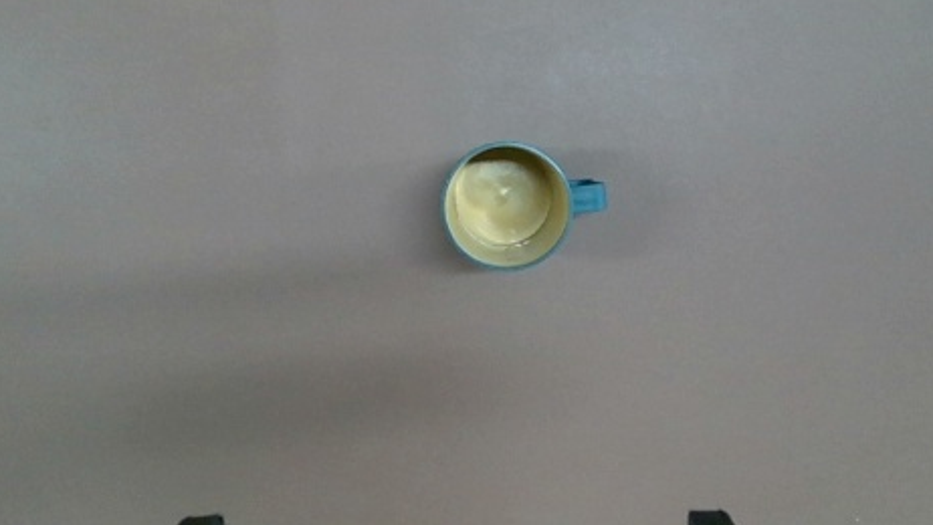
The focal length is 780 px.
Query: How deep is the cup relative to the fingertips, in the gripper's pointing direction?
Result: 412 mm
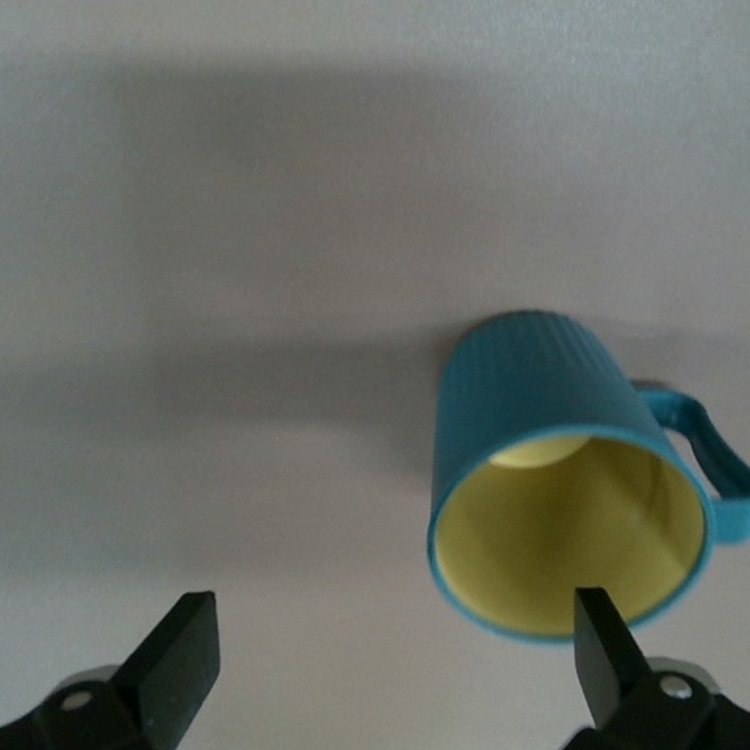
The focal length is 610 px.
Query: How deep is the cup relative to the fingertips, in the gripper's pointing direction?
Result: 74 mm
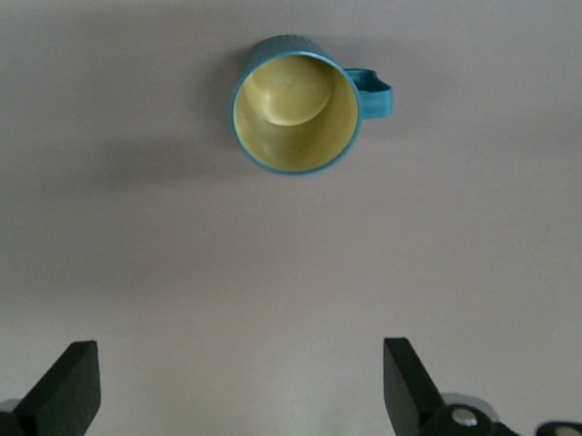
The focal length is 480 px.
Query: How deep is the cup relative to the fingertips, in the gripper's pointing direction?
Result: 243 mm
